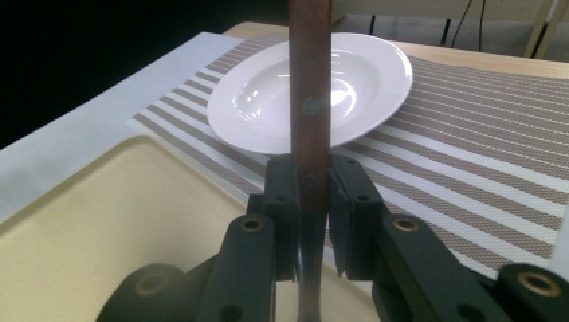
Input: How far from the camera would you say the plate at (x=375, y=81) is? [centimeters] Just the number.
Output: 29.4
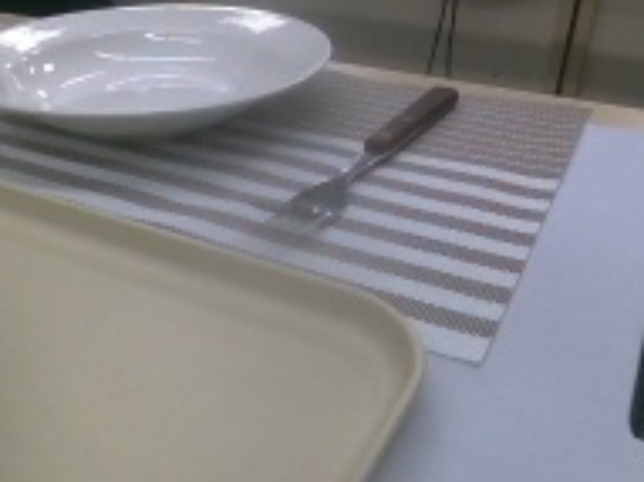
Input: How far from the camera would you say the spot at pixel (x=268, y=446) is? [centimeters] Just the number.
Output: 19.2
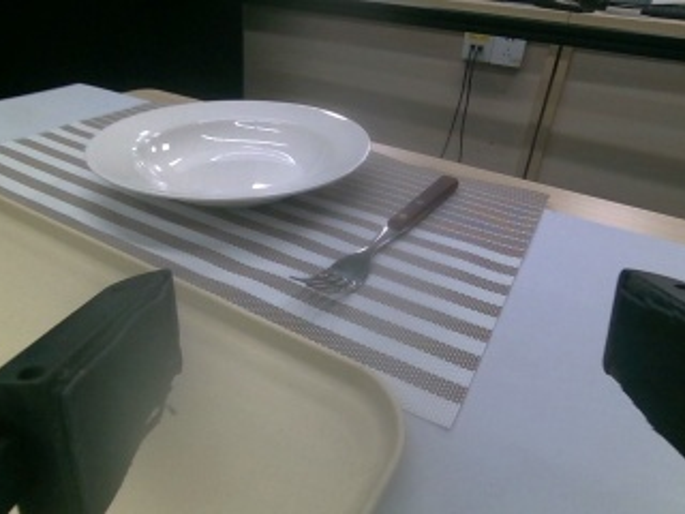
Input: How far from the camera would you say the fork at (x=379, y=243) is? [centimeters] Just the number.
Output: 30.7
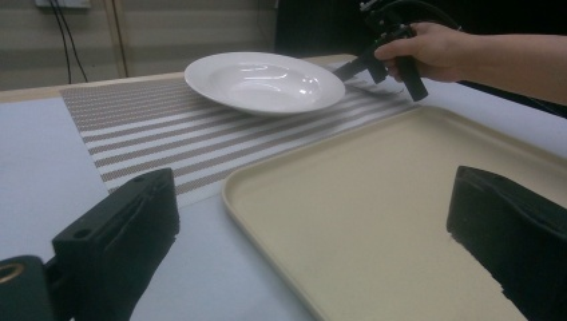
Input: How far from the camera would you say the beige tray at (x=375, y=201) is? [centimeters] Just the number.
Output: 25.9
